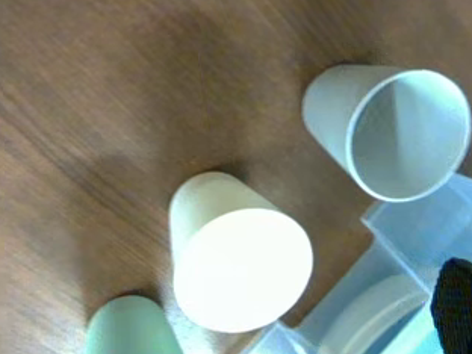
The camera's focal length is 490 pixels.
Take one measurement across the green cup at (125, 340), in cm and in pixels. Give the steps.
Actual span: about 5.7 cm
Endpoints: (86, 340), (176, 340)
Span in the image = 176 - 86 = 90 px
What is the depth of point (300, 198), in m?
0.364
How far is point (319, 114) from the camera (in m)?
0.314
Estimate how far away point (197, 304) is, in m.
0.267
